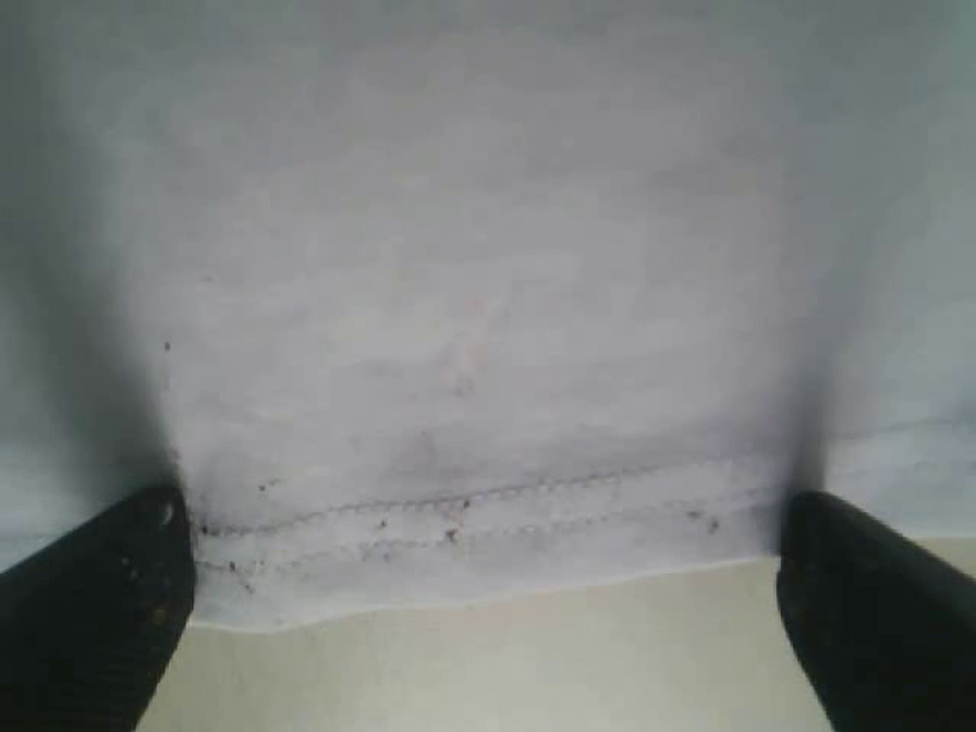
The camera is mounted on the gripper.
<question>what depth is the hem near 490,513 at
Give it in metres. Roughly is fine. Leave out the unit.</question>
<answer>0.12</answer>
